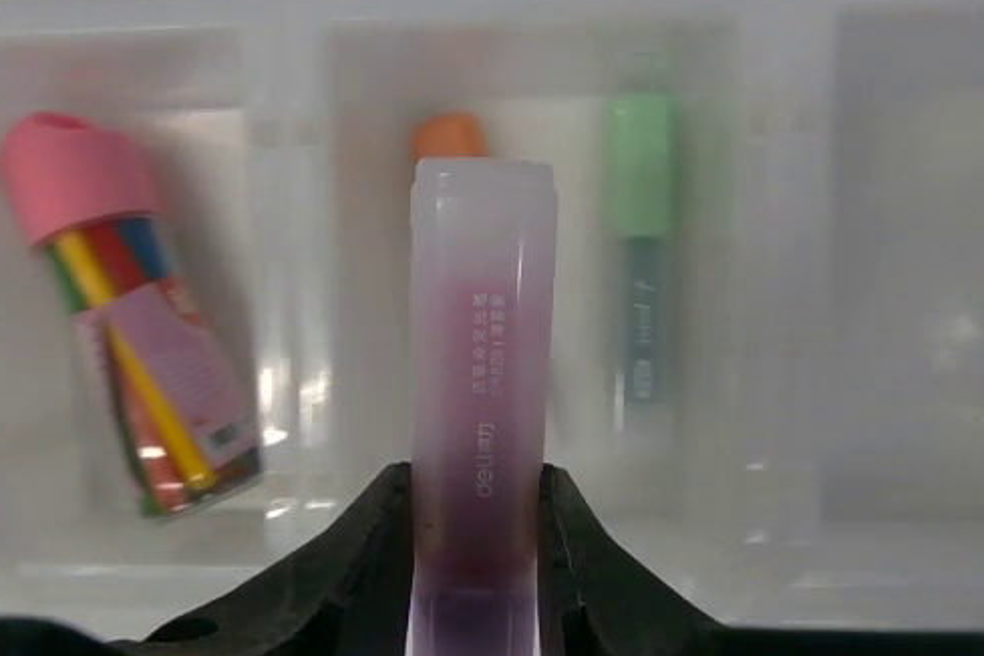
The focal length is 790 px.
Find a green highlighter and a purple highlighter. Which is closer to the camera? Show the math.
Green highlighter: pixel (638, 119), depth ≈ 25.0 cm
Purple highlighter: pixel (481, 210), depth ≈ 12.6 cm
Comparison: 12.6 < 25.0
Closer: purple highlighter
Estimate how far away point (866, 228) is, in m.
0.262
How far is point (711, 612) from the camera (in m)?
0.233
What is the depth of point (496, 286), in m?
0.127
